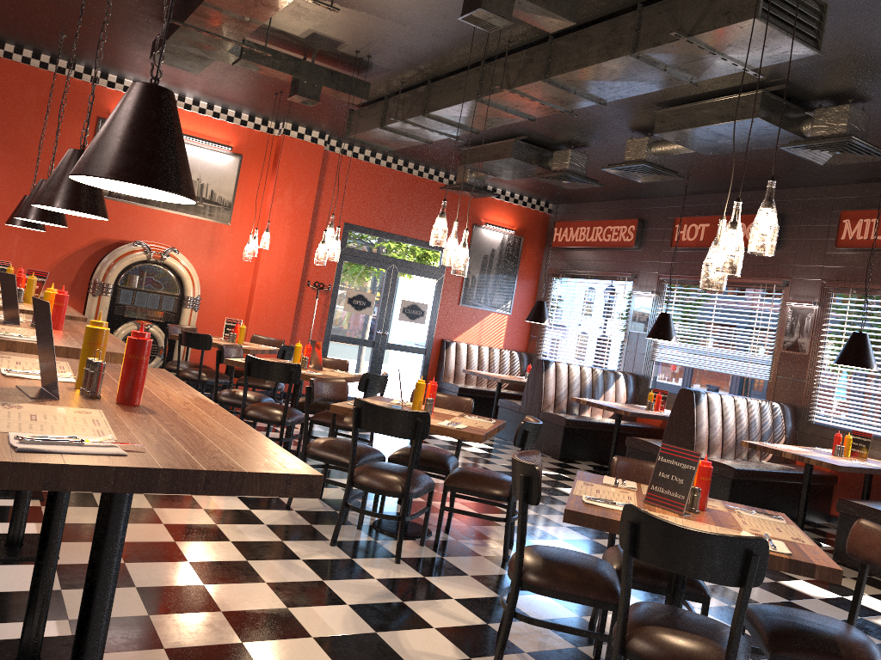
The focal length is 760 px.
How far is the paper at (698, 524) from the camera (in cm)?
287.8
